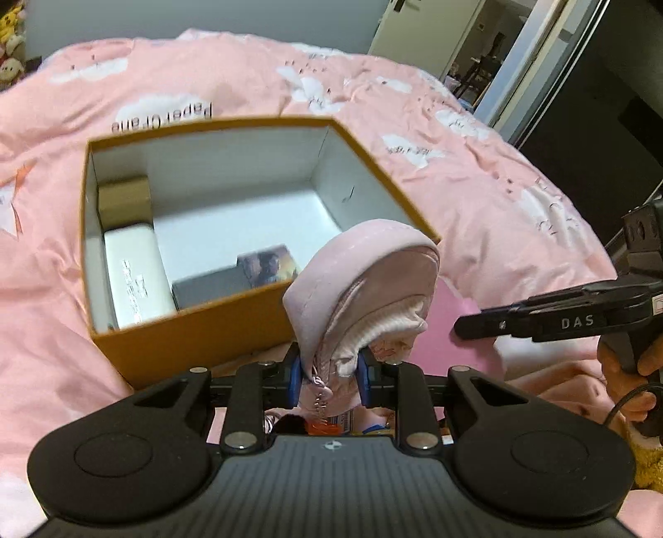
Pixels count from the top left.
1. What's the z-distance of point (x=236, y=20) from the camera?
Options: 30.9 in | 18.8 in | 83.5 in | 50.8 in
50.8 in
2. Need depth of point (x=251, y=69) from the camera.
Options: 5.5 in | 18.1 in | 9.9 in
18.1 in
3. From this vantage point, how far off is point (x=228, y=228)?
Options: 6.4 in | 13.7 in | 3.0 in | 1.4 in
13.7 in
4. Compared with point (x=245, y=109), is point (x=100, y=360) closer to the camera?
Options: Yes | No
Yes
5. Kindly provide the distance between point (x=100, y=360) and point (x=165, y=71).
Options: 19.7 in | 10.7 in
19.7 in
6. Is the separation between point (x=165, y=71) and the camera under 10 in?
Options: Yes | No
No
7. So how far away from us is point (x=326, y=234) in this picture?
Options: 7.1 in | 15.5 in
15.5 in
